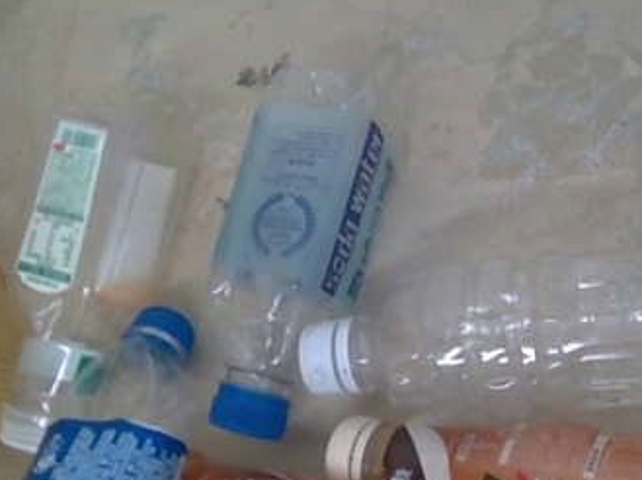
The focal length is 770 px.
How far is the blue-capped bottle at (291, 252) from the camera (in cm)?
32.9
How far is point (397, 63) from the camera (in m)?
0.385
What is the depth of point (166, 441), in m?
0.308
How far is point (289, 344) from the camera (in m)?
0.315
